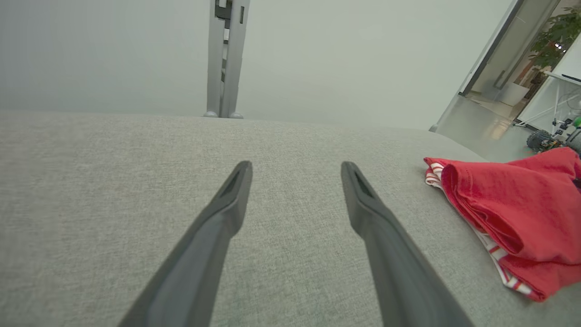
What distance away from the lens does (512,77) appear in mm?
3206

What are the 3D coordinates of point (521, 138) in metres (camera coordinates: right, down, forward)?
(2.641, -0.196, 2.411)

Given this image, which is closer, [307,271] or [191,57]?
[307,271]

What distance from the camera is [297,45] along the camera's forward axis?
0.586 m

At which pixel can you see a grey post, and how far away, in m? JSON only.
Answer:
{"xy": [225, 59], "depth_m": 0.547}

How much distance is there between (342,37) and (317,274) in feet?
2.092

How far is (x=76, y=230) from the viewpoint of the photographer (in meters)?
0.139

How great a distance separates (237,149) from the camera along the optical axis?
255mm

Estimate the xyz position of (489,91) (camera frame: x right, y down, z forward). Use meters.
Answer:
(3.216, -1.052, 3.449)

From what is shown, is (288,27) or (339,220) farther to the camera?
(288,27)

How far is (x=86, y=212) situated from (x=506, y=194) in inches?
15.99

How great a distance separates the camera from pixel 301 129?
0.359m

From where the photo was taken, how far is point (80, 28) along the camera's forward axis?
1.313 ft

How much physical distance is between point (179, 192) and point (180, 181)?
0.54 inches

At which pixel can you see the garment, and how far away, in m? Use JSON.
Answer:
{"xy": [513, 217], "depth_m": 0.221}

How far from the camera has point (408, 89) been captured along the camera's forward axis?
2.724 ft

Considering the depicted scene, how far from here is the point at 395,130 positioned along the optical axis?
1.558 feet

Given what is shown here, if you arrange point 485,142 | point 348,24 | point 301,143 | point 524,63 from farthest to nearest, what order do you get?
point 524,63 > point 485,142 > point 348,24 > point 301,143

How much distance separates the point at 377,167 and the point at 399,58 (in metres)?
0.609
